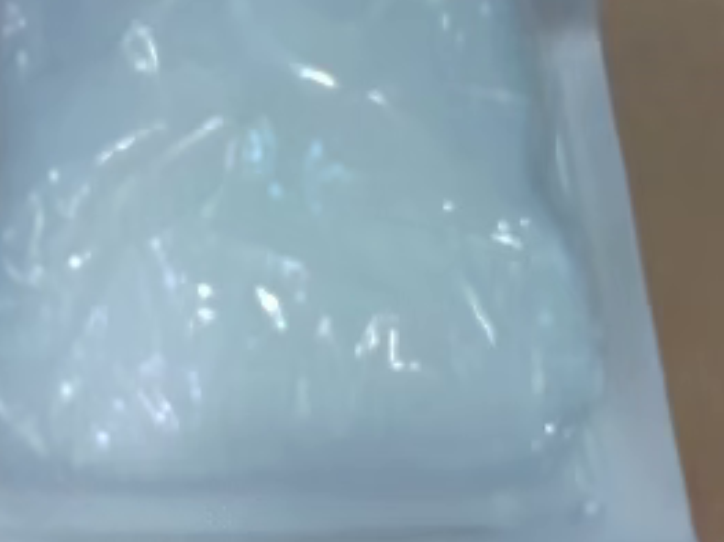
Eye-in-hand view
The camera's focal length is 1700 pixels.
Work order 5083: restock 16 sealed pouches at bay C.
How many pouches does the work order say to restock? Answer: The work order says to restock 16 sealed pouches.
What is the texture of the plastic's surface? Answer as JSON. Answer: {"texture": "shiny and wrinkled"}
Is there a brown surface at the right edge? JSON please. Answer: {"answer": "yes"}
Using depth, how far is the puffy square white packet at (268, 290) from the point at (499, 392)? Answer: It's about 1.9 cm.
How far does the puffy square white packet at (268, 290) lie from the point of view of this shot? Answer: Roughly 12.6 cm.
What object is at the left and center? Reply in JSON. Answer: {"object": "sealed plastic packet"}
